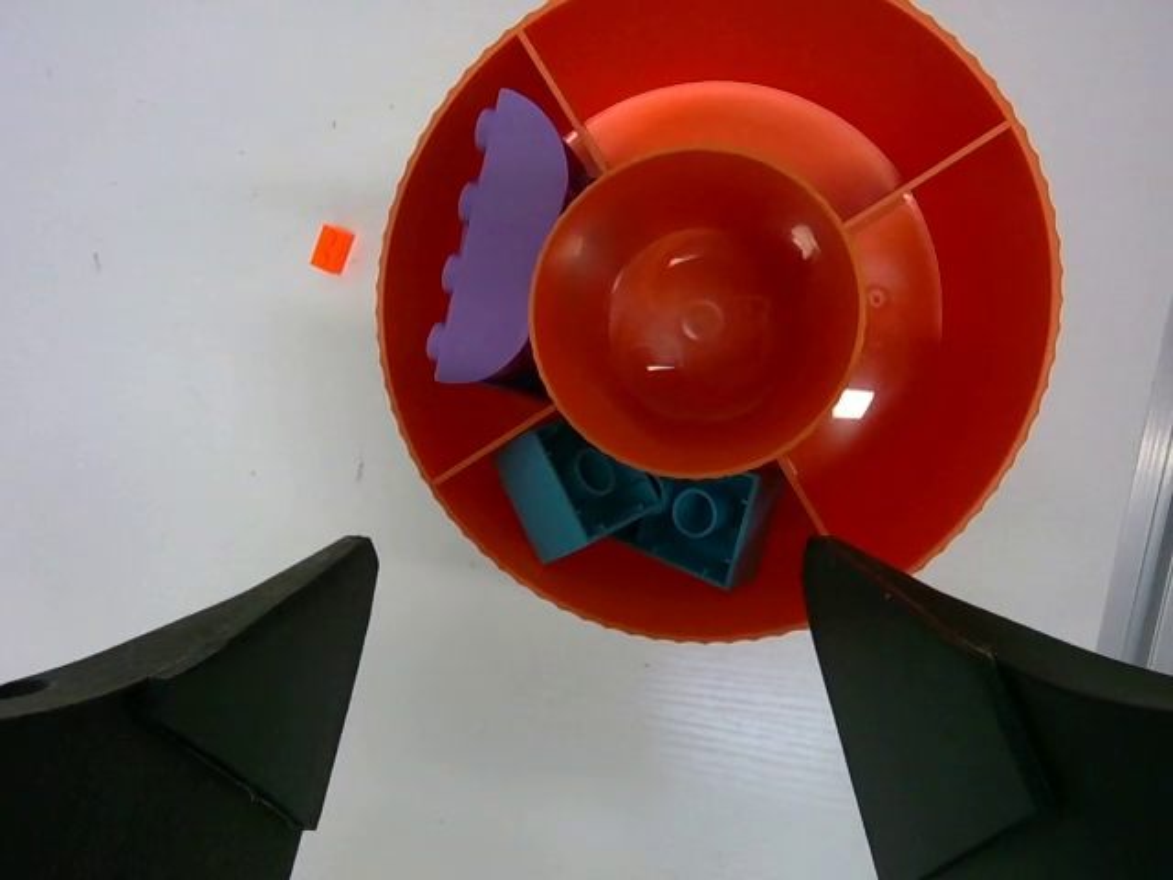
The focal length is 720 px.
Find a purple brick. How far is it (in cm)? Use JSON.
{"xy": [492, 239], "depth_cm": 15.2}
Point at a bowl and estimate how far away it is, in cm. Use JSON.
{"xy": [734, 52], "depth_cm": 18.6}
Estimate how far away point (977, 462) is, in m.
0.161
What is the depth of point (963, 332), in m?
0.191
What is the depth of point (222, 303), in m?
0.274
